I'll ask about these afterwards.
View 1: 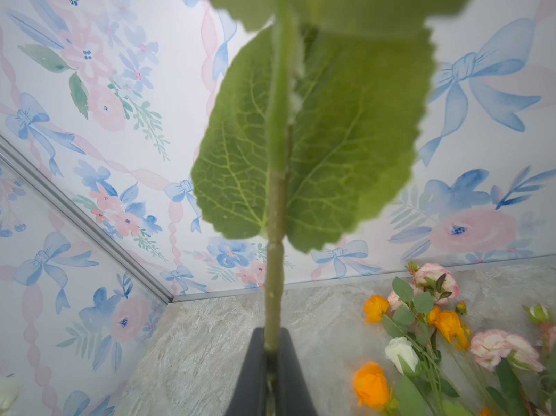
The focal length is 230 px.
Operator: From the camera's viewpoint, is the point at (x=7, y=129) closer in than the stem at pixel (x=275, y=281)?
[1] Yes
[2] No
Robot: 2
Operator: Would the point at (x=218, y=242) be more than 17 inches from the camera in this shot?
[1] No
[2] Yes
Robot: 2
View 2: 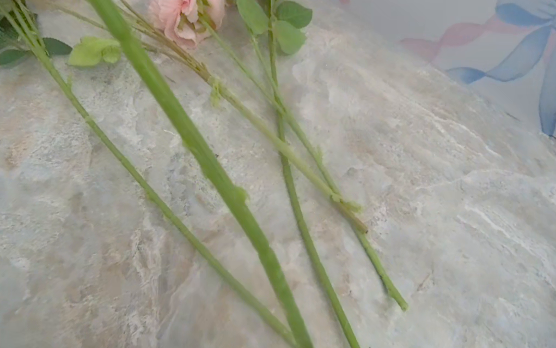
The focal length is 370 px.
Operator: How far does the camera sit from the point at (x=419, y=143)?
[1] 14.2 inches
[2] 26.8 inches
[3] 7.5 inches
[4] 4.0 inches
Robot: 1
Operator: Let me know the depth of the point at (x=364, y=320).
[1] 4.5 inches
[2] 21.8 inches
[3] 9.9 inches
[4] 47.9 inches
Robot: 3
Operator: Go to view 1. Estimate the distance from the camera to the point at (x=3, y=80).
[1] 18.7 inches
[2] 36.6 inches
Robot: 1
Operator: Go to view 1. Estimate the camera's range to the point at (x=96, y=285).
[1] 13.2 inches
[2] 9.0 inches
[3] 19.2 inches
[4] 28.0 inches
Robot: 4
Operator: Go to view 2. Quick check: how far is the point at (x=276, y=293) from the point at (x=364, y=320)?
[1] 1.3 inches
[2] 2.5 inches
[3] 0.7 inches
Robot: 2
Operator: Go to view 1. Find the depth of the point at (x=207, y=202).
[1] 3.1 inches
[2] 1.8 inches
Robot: 1
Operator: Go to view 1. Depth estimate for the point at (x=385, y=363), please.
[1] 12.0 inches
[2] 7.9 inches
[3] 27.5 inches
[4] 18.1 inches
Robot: 4
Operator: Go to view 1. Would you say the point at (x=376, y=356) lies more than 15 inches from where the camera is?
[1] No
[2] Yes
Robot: 2
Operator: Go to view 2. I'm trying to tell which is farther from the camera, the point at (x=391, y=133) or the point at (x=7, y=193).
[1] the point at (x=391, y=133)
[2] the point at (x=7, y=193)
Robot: 1
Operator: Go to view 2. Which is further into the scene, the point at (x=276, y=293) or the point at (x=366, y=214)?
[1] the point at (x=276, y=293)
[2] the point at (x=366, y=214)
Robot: 2
